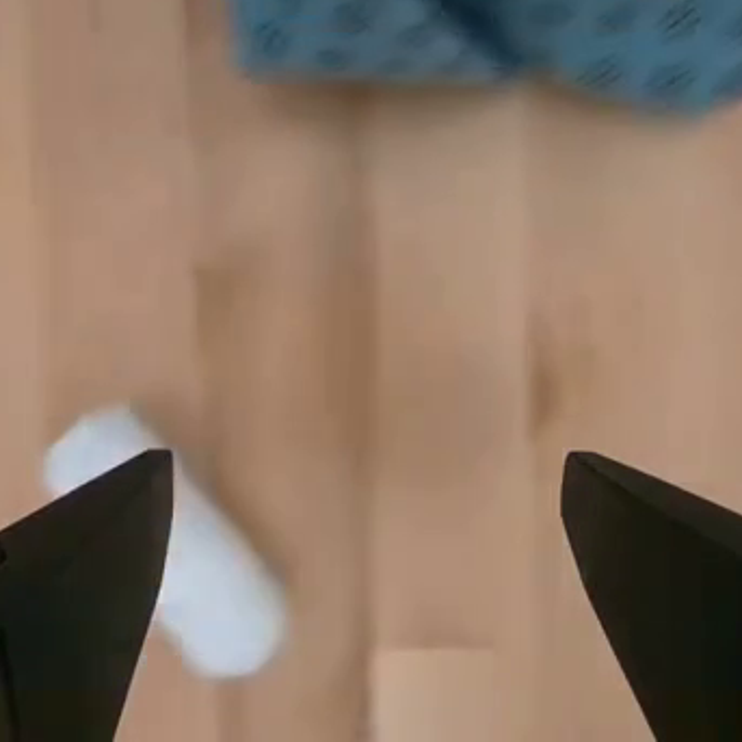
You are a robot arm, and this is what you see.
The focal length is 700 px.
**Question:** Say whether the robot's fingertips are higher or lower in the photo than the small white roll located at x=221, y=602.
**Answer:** Higher.

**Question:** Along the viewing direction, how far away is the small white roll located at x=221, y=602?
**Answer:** 0.194 m.

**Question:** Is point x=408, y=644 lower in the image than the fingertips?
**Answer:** Yes.

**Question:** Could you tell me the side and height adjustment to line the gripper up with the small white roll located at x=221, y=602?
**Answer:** 0.036 m to the left, 0.077 m down.

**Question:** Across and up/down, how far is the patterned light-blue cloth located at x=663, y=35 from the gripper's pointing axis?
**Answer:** 0.070 m to the right, 0.069 m up.

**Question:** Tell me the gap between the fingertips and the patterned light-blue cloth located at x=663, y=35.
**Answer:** 0.128 m.

